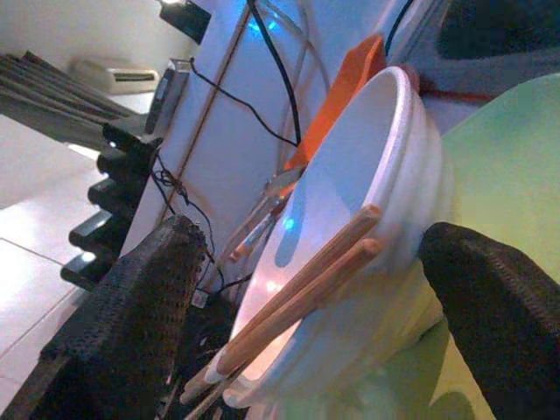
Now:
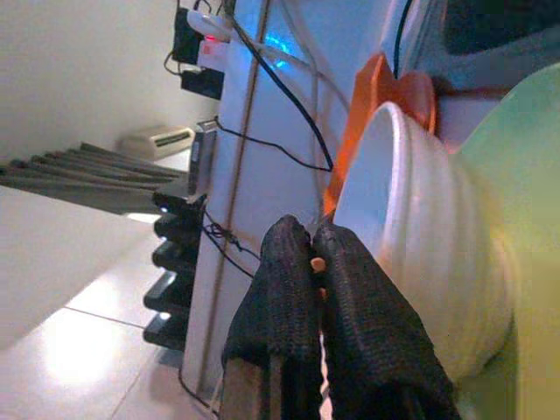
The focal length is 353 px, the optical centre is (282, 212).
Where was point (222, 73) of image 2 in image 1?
[209, 15]
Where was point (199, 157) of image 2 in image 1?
[165, 96]
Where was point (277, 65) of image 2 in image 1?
[268, 22]
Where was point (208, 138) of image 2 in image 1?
[179, 78]
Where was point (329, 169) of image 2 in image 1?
[296, 143]
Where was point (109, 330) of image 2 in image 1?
[22, 260]
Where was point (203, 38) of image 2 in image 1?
out of view
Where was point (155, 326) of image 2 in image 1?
[76, 266]
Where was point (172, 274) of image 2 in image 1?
[107, 214]
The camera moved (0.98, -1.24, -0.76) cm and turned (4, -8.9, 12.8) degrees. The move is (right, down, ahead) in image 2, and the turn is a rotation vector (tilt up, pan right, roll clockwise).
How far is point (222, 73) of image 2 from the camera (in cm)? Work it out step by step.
In image 1: (209, 15)
Lens distortion: small
Without the rotation = (209, 15) rotated by (-4, 8.9, -12.8) degrees = (230, 64)
Parallax in y = 64 - 73 = -9 px, too small to triangulate
Depth ≈ 54.7 cm
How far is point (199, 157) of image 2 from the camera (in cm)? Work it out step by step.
In image 1: (165, 96)
Lens distortion: small
Without the rotation = (165, 96) rotated by (-4, 8.9, -12.8) degrees = (206, 148)
Parallax in y = 148 - 157 = -9 px, too small to triangulate
Depth ≈ 49.5 cm
